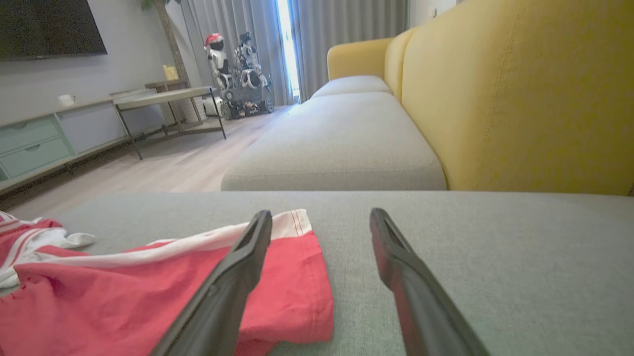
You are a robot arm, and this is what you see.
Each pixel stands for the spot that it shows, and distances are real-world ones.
point [250, 253] distance from point [179, 96] ... 2.36 metres
camera depth of point [242, 110] ... 3.21 metres
range to point [271, 92] ... 3.40 metres
point [465, 15] → point [78, 106] length ... 2.53 metres
closer to viewer point [78, 106] vs point [250, 253] ... point [250, 253]
distance camera to point [359, 327] ... 0.18 metres
nearer the camera, point [179, 96] or point [465, 15] ... point [465, 15]
